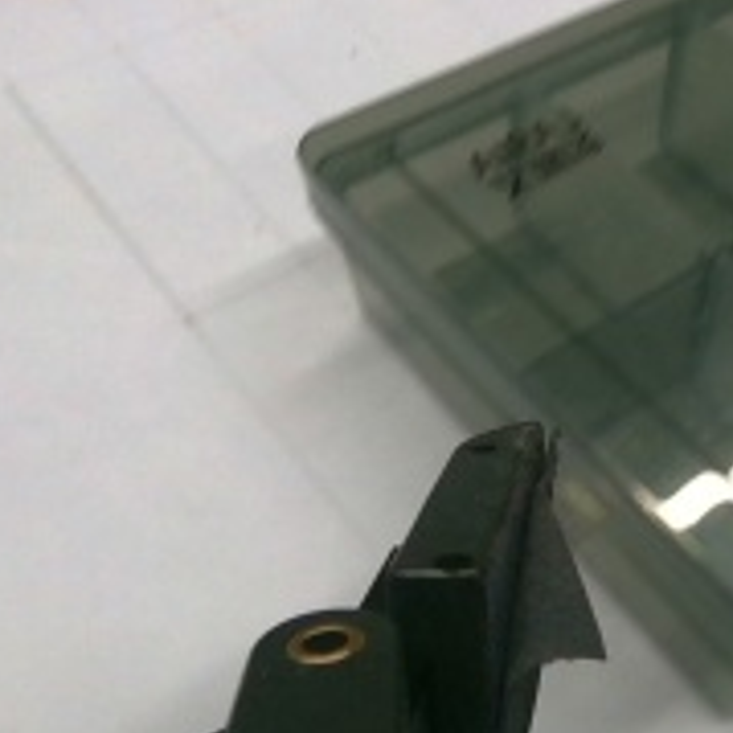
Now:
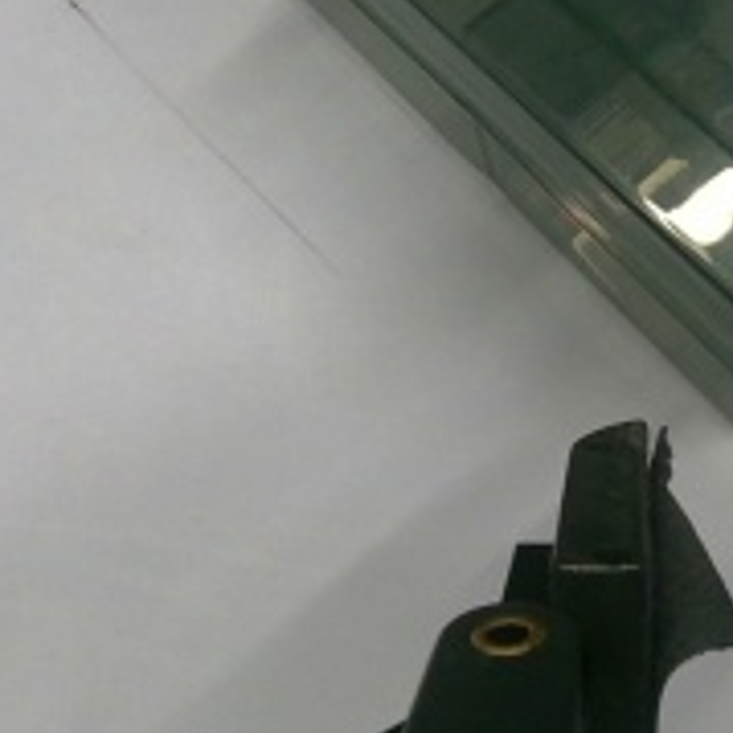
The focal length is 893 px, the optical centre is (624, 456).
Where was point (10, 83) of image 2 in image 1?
[122, 374]
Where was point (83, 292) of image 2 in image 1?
[146, 548]
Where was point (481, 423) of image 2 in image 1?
hidden
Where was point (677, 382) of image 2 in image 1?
[664, 669]
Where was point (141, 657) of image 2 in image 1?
out of view
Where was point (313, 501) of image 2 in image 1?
out of view
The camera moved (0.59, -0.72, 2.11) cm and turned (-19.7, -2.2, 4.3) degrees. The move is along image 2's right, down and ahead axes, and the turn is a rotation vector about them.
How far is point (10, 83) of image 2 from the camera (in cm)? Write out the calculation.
Match in image 1: (122, 374)
Lens distortion: too large to triangulate
Depth by eye ~ 16.2 cm
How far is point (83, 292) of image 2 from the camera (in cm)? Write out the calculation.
Match in image 1: (146, 548)
Lens distortion: small
With the camera's turn undone = (146, 548) rotated by (19.7, 2.2, -4.3) degrees = (178, 273)
Disparity in x = 178 - 83 = 95 px
Pixels from centre = 178 - 624 = -446 px
Depth = (focal length * move right - pixels from centre * move ahead) / disparity = (893 * 0.59 - (-446) * 2.11) / 95 = (526.87 - (-941.06)) / 95 = 1467.93 / 95 = 15.5 cm
